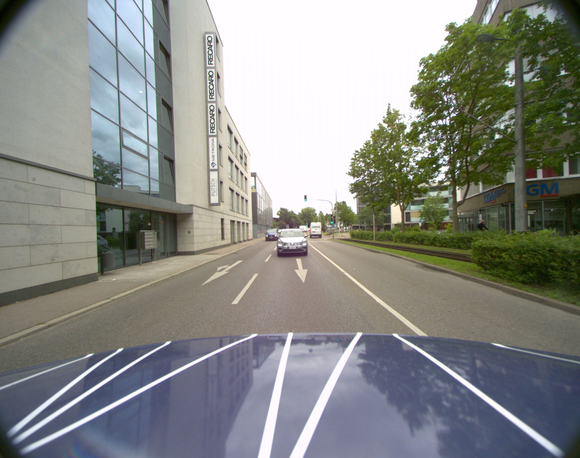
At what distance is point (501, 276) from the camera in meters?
5.61

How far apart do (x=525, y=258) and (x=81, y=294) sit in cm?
1148

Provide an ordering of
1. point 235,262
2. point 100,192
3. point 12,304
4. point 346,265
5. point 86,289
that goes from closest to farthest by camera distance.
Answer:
point 12,304 → point 86,289 → point 100,192 → point 346,265 → point 235,262

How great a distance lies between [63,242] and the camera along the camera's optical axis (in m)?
5.66

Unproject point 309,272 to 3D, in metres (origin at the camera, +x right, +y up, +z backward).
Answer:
(0.74, -1.64, -8.11)

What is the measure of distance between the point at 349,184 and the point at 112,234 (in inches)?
1045

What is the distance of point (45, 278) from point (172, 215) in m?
8.34

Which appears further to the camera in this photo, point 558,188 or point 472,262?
point 558,188

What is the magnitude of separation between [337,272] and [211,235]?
38.3ft

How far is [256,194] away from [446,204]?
40.4 metres

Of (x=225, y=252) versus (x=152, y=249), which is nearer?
(x=152, y=249)

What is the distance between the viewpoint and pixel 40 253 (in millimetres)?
5122

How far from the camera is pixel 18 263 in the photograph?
471 cm

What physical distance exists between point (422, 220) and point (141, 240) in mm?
51374

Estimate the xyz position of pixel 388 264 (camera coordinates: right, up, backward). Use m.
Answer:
(4.62, -1.60, -9.70)

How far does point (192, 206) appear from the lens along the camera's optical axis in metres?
13.2

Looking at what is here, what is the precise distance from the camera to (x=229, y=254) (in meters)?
14.3

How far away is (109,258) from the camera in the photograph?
736 centimetres

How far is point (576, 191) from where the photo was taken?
12833 millimetres

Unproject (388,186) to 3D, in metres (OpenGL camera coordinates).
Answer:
(10.80, 5.01, -22.67)

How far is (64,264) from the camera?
566 cm

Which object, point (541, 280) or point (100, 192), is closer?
point (541, 280)

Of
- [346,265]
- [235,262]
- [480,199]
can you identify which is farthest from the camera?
[480,199]
